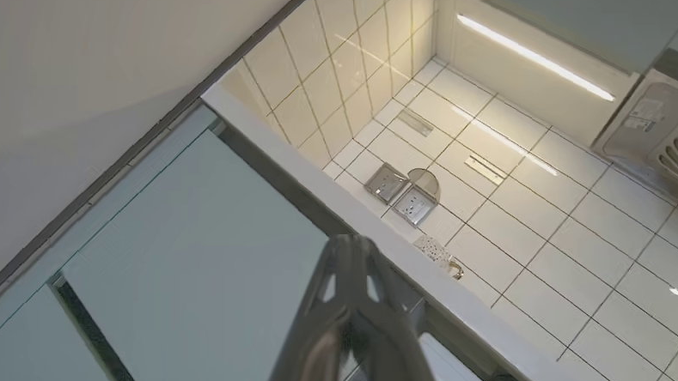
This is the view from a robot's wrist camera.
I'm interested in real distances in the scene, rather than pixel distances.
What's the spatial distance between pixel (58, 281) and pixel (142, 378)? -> 0.232 meters
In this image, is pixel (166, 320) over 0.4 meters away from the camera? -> yep
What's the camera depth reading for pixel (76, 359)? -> 0.634 meters
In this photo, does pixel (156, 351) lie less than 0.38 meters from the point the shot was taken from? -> nope
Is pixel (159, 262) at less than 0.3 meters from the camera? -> nope
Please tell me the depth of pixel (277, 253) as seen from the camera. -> 0.647 meters
